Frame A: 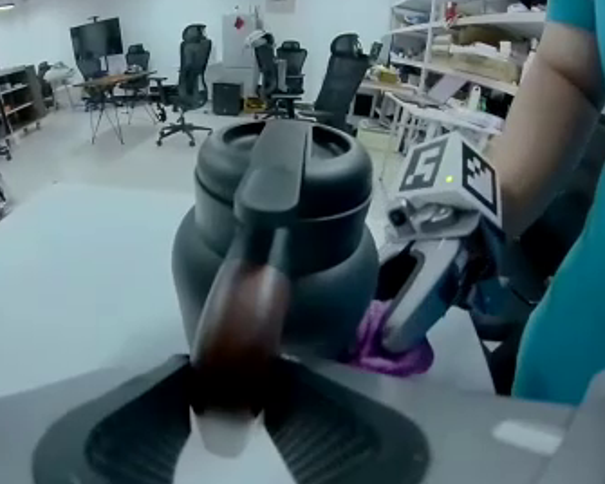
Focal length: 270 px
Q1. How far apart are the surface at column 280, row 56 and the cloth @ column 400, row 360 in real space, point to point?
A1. around 3.973 m

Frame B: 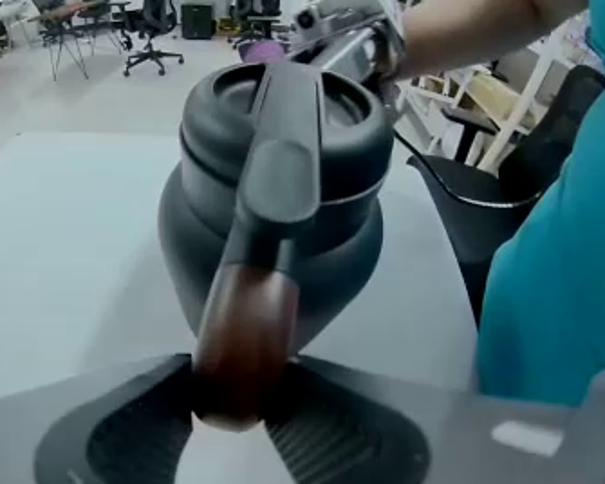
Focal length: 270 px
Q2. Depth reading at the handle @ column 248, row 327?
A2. around 0.088 m

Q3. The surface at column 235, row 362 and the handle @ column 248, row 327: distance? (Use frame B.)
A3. around 0.013 m

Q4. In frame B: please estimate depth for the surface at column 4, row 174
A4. around 0.275 m

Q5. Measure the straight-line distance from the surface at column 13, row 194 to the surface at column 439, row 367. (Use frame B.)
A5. around 0.626 m

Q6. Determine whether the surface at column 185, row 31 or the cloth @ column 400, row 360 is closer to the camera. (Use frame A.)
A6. the cloth @ column 400, row 360

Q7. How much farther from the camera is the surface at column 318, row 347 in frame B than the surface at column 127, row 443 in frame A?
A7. 0.216 m

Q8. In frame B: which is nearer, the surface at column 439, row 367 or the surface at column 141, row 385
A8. the surface at column 141, row 385

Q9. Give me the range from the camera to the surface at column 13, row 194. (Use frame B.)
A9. around 0.263 m

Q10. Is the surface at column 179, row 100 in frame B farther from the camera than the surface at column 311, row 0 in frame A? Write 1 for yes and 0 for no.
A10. 0

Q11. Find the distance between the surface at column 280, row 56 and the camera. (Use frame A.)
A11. around 3.244 m

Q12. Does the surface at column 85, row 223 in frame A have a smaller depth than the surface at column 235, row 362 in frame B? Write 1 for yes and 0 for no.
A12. 0

